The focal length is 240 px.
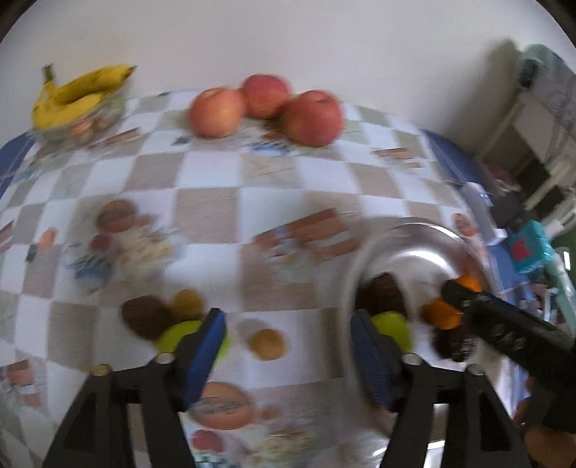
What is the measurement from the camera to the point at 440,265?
23.8cm

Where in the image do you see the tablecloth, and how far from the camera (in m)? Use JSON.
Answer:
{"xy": [212, 210], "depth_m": 0.217}

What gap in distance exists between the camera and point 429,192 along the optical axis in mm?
296

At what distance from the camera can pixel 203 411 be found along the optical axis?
12.9 centimetres

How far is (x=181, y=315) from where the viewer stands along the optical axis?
15.2cm

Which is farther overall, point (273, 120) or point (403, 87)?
point (403, 87)

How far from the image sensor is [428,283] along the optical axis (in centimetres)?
22.5

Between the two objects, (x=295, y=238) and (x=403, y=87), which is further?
(x=403, y=87)

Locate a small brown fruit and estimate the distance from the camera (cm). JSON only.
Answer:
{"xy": [268, 343], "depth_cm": 15.0}

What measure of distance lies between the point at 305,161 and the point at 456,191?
0.925ft

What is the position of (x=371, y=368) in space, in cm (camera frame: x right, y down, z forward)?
(3.5, 5.5, 8.1)

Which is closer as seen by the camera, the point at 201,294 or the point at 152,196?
the point at 201,294

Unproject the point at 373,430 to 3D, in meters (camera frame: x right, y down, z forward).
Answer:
(0.074, 0.165, 0.138)

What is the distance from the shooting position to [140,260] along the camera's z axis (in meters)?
0.180

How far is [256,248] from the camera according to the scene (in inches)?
8.20

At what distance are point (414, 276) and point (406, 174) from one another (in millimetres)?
166

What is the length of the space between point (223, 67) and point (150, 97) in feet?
0.466

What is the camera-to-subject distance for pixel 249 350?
163mm

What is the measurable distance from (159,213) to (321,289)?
6.70 inches
